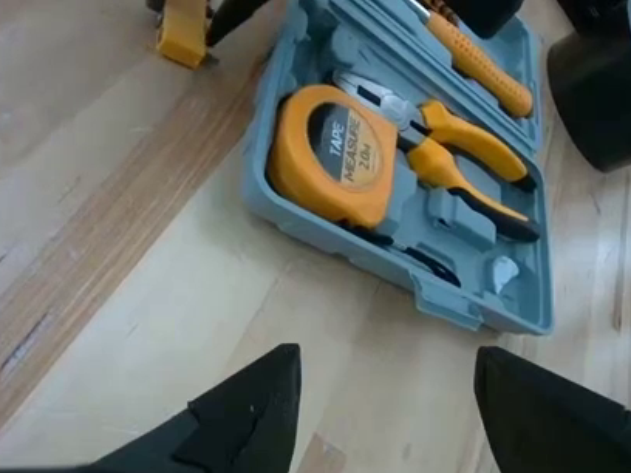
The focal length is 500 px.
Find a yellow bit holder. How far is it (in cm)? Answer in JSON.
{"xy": [181, 45], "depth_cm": 19.7}
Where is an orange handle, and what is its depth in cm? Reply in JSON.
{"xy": [469, 59], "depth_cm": 31.6}
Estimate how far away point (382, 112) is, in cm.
25.0
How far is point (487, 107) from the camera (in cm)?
31.7
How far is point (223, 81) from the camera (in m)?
0.215
